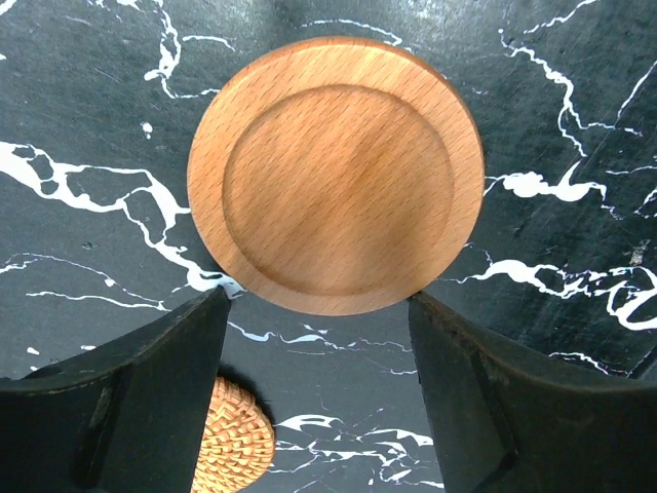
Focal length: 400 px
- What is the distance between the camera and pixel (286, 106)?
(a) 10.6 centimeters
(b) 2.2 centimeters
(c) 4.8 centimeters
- (a) 10.6 centimeters
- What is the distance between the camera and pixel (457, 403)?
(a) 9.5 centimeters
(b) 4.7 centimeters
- (a) 9.5 centimeters
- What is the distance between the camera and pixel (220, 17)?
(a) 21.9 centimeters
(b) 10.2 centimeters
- (b) 10.2 centimeters
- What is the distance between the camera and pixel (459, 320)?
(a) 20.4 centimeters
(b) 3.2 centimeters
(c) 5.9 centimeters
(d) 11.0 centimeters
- (d) 11.0 centimeters
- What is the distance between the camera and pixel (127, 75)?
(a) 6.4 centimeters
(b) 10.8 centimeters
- (b) 10.8 centimeters
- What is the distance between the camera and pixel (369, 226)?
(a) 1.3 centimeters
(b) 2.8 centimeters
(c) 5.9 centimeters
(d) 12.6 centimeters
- (d) 12.6 centimeters
